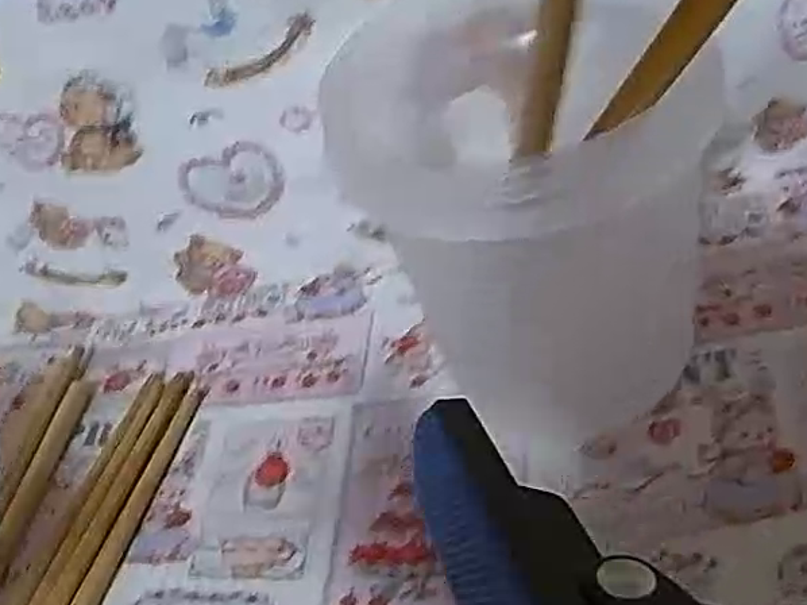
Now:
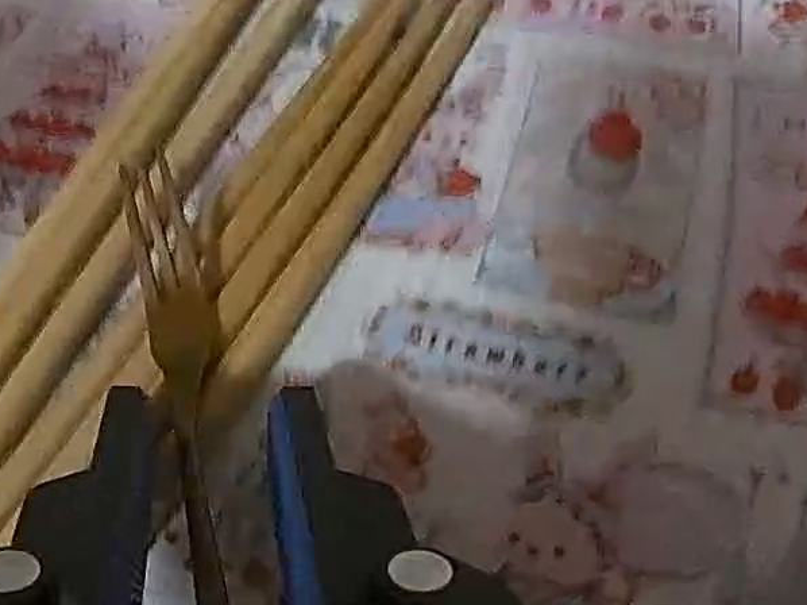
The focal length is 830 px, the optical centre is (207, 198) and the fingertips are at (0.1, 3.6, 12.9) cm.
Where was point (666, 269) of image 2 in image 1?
[299, 547]
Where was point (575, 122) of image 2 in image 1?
[248, 466]
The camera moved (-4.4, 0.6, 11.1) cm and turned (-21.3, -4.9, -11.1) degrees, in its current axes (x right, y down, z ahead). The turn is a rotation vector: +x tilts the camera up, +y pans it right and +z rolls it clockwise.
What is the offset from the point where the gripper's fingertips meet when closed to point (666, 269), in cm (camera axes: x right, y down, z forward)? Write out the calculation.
Match in image 1: (299, 547)
Lens distortion: too large to triangulate
Depth by eye ~ 12.7 cm
Right of the camera ~ 7.9 cm
Down from the camera ~ 1.2 cm
From the fingertips = (right, down, depth) - fingertips = (7.9, 1.2, 12.7) - (0.1, 3.6, 12.9) = (7.8, -2.4, -0.2) cm
Between the fingers? no
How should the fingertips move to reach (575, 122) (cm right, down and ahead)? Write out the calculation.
Match in image 1: (248, 466)
Lens distortion: too large to triangulate
Depth by eye ~ 15.1 cm
Right of the camera ~ 7.2 cm
Down from the camera ~ -1.5 cm
From the fingertips = (right, down, depth) - fingertips = (7.2, -1.5, 15.1) - (0.1, 3.6, 12.9) = (7.1, -5.1, 2.2) cm
Between the fingers? no
